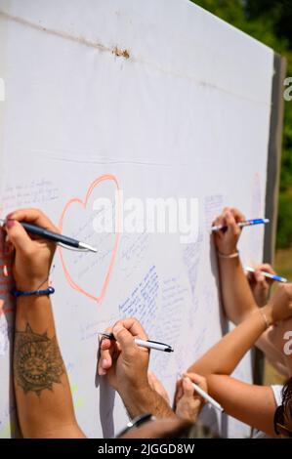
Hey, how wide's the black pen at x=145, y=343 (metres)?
0.010m, roughly.
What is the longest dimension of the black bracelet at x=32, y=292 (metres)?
It comes to about 0.063m.
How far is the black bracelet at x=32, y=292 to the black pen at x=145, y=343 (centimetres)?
Around 27.8cm.
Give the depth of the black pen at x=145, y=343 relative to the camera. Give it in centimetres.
Depth: 168.0cm.
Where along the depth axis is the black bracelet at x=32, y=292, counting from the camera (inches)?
Depth: 58.3in.
